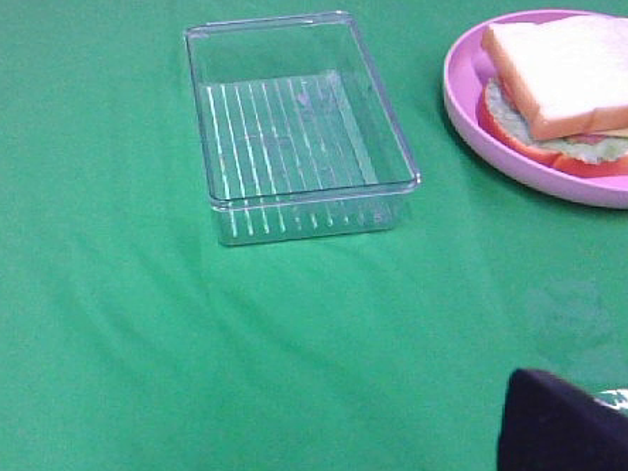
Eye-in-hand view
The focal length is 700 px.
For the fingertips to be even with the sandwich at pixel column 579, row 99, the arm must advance 36.9 centimeters.
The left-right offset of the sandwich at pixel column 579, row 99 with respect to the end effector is 24.6 centimeters right.
